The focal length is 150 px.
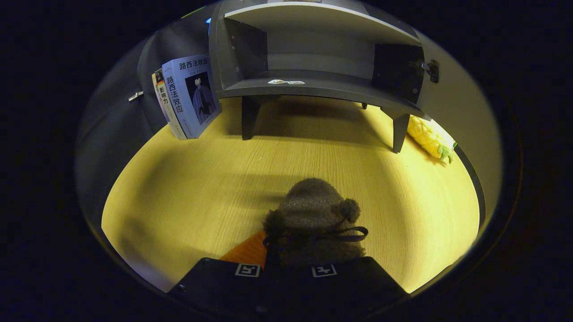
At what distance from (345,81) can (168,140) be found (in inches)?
21.13

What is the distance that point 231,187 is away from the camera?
0.723ft

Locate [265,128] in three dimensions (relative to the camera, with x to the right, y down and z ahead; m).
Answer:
(-0.058, -0.105, 0.337)

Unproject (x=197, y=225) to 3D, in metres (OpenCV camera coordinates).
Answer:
(-0.136, 0.099, 0.169)

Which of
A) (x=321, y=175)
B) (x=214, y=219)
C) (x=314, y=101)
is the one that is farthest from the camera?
(x=314, y=101)

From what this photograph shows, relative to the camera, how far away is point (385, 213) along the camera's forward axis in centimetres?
17.3

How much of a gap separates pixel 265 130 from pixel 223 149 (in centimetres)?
11.0

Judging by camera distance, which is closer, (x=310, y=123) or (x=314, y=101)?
(x=310, y=123)

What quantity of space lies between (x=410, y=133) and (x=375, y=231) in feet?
1.129

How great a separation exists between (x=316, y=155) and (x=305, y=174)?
54 mm

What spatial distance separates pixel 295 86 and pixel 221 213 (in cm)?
24.2

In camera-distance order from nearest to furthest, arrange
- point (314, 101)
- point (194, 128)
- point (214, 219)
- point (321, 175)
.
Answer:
point (214, 219) → point (321, 175) → point (194, 128) → point (314, 101)

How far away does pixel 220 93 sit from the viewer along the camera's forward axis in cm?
20.9

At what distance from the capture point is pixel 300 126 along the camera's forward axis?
33.7 cm

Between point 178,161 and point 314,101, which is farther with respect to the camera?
point 314,101

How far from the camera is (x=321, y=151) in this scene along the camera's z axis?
274 mm

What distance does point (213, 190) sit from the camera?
0.215m

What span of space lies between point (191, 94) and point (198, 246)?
0.386m

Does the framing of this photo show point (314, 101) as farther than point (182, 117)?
Yes

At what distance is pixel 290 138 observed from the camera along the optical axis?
30.4 cm

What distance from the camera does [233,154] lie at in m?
0.277

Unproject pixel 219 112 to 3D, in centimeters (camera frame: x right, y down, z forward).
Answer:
(-23.7, -21.0, 42.5)

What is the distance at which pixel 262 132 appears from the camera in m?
0.326
